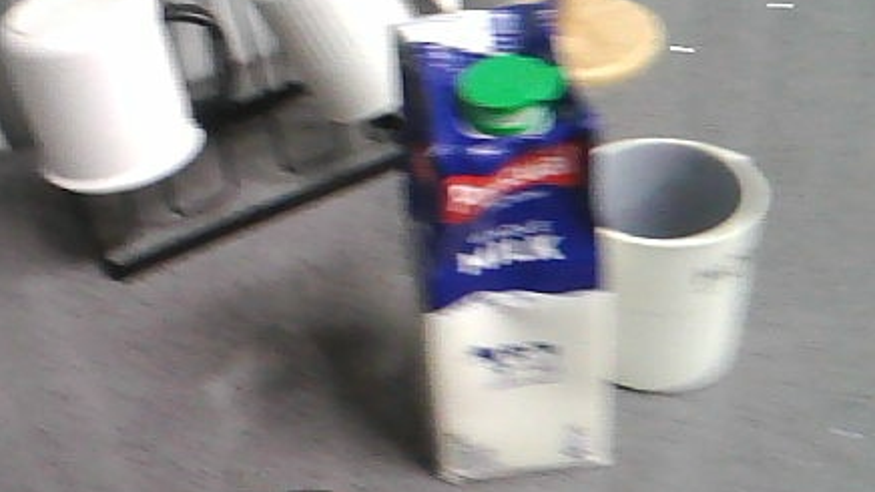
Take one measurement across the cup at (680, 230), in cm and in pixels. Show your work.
Physical size ≈ 12.1 cm
Edge pixels: (680, 141), (680, 390)
Apparent size = 390 - 141 = 249 px
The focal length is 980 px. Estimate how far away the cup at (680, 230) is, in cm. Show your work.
Depth = focal length * physical size / apparent size = 980 * 12.1 / 249 = 47.6 cm
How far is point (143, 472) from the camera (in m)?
0.499
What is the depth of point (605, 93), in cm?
70.1
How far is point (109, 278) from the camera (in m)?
0.622
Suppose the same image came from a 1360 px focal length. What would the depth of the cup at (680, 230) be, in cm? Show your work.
Depth = focal length * physical size / apparent size = 1360 * 12.1 / 249 = 66.1 cm
